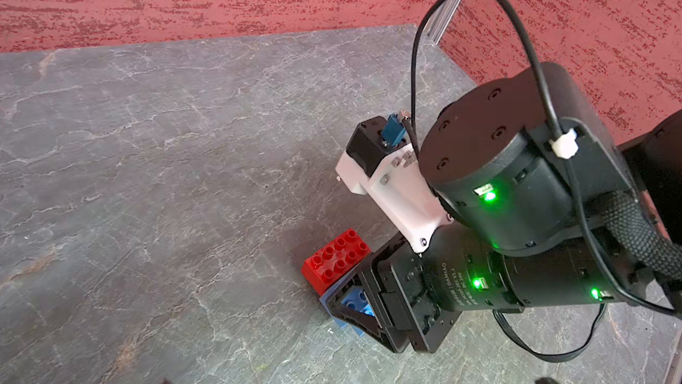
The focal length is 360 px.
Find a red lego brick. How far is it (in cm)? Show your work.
Pixel: (340, 255)
Endpoints: (309, 281), (360, 238)
Span in pixels = √((360 − 309)² + (281 − 238)²) = 67 px
Actual span ≈ 6.6 cm
Depth = focal length × actual span / span in pixels = 360 × 6.6 / 67 = 35.5 cm
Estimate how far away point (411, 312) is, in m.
0.23
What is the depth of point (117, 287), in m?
0.29
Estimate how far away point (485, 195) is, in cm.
14.9
